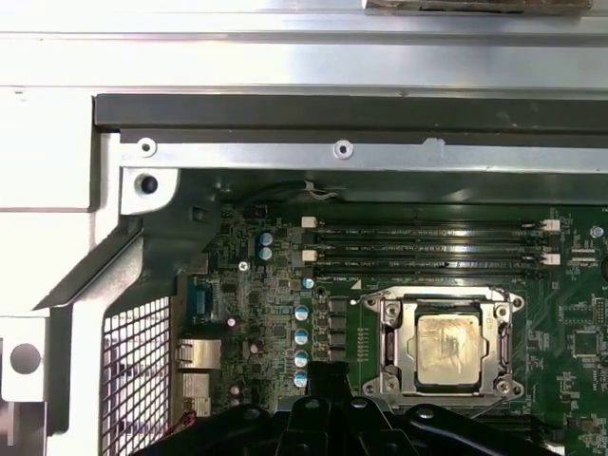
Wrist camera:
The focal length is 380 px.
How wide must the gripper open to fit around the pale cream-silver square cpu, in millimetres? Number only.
40

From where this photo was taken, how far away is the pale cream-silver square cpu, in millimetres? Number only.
232

